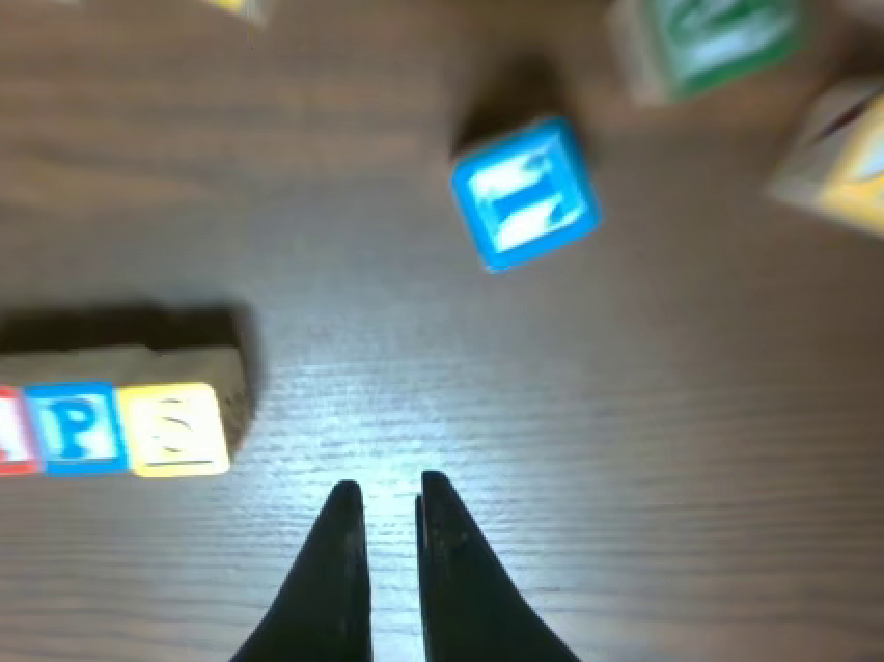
[request] Suppose the camera faces due south. Is the yellow-faced block @ (167, 411) on the east or west side of the blue block @ (523, 189)?
[reply] East
[request] If the left half of the photo were blacked out, could you still see the yellow-faced block @ (167, 411)?
[reply] No
